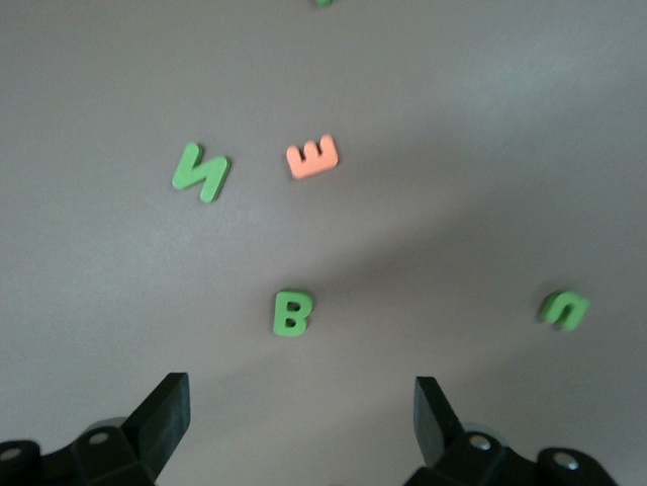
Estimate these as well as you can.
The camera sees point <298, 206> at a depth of 0.270 meters.
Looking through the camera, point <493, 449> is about 0.102 meters away.
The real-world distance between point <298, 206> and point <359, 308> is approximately 0.084 meters.
